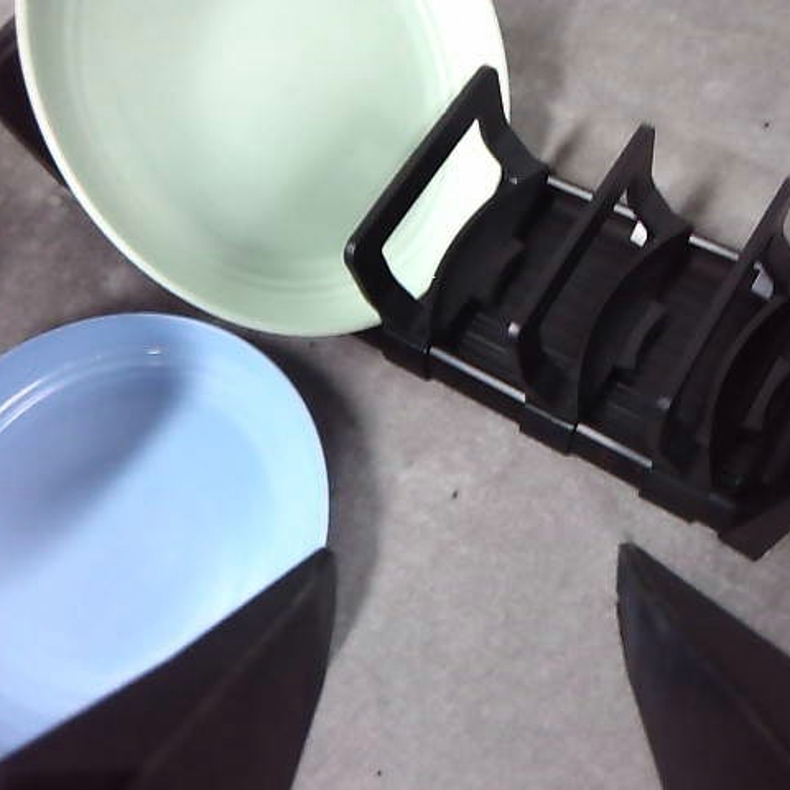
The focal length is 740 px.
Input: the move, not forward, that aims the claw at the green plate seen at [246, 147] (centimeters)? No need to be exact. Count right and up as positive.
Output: -9, 6
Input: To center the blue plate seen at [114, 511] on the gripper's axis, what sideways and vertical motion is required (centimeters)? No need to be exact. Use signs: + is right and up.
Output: -15, -9
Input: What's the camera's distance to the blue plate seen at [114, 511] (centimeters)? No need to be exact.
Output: 32
